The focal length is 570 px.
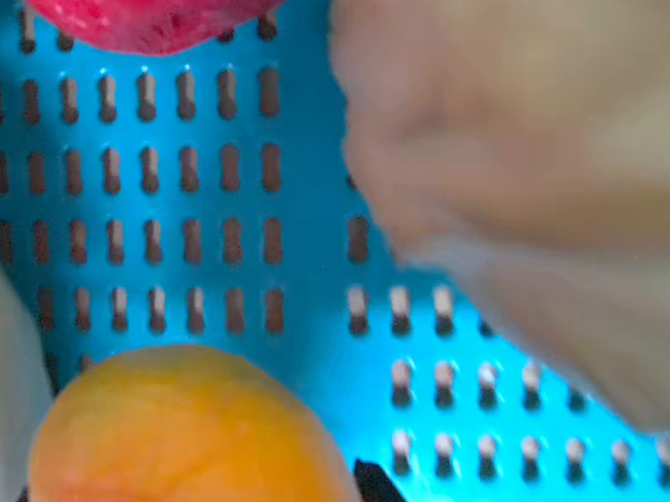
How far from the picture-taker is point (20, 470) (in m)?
0.093

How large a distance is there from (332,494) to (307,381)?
5.2cm

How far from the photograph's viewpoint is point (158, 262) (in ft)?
0.418

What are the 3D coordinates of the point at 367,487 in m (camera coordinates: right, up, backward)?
(0.004, -0.033, -0.094)

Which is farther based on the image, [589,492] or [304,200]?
[589,492]

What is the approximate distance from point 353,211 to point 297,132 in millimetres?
20

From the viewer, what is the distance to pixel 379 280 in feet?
0.430

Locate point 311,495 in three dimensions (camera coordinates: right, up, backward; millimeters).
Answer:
(-4, -30, -81)

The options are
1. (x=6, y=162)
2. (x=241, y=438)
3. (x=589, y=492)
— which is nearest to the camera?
(x=241, y=438)

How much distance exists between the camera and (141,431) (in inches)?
2.98

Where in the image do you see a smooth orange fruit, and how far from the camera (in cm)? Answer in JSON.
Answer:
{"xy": [183, 434], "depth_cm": 7.6}

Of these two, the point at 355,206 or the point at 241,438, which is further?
the point at 355,206

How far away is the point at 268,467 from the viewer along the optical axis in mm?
79

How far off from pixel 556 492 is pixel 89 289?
11.1 cm

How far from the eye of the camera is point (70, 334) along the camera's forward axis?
12.8 cm

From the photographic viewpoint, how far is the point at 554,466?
0.472 feet

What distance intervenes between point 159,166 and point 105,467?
0.065m

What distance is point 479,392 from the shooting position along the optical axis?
0.142m
